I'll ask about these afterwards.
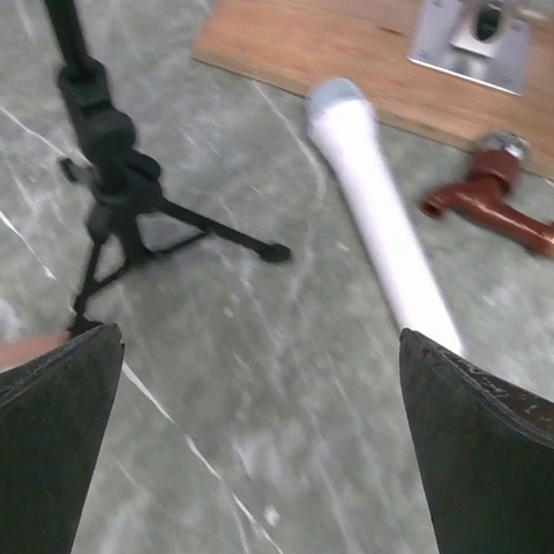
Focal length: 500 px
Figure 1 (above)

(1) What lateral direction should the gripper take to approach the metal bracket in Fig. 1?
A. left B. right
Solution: B.
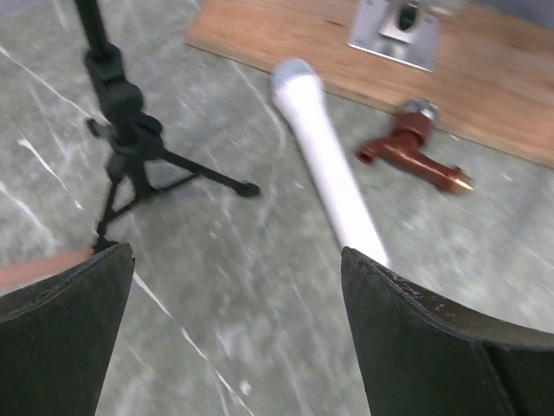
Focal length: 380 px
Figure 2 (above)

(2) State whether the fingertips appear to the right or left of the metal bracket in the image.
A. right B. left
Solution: B.
